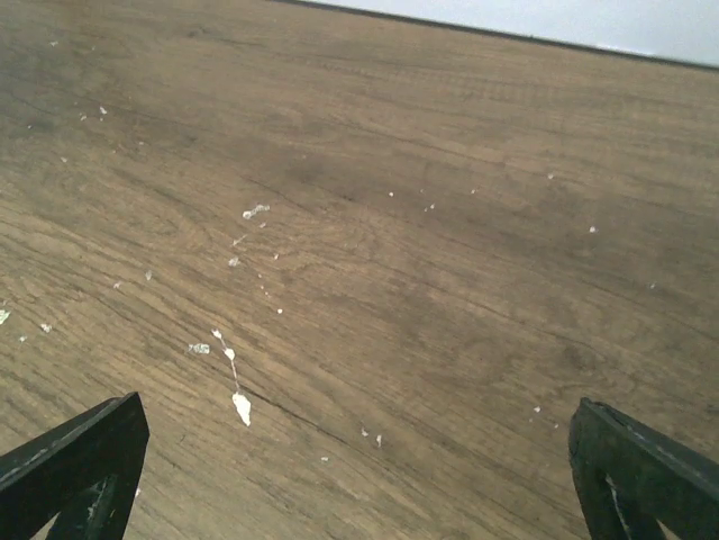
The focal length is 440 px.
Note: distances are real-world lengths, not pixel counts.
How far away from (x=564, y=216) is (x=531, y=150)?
6.9cm

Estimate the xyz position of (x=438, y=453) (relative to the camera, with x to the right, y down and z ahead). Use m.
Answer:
(0.043, 0.096, 0.229)

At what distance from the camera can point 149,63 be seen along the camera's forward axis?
479 millimetres

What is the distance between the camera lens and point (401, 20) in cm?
49.3

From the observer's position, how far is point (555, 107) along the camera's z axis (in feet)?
1.20

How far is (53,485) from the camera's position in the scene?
0.07 metres

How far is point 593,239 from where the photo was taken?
28.9cm

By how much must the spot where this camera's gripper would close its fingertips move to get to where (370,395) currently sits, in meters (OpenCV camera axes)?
(0.006, 0.037, 0.154)

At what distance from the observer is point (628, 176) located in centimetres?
31.6

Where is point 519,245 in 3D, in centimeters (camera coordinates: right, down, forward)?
(10.9, -1.6, 29.3)

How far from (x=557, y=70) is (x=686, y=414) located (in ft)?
1.00

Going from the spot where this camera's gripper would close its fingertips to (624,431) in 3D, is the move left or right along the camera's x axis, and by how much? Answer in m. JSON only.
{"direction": "right", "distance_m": 0.046}

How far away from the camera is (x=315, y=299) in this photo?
0.948 ft

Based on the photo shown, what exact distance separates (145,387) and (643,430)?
0.27 metres

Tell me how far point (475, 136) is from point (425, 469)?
0.841 ft

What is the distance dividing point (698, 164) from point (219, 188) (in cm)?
36.2

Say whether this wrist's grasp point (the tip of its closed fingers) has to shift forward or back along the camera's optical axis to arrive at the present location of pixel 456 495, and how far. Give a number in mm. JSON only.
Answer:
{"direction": "forward", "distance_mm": 122}

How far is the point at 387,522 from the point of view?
214 millimetres

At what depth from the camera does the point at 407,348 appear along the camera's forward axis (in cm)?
26.3

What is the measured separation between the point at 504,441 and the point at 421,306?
0.09m

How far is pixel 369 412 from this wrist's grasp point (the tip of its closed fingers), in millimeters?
156

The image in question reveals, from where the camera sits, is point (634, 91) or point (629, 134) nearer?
point (629, 134)

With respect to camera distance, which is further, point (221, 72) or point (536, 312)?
point (221, 72)

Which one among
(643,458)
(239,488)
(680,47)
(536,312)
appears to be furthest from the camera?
(680,47)

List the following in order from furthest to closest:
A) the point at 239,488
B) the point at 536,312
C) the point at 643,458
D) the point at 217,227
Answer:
1. the point at 217,227
2. the point at 536,312
3. the point at 239,488
4. the point at 643,458

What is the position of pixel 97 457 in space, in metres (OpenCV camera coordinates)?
(-0.046, 0.033, 0.077)

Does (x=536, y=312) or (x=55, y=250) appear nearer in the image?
(x=536, y=312)
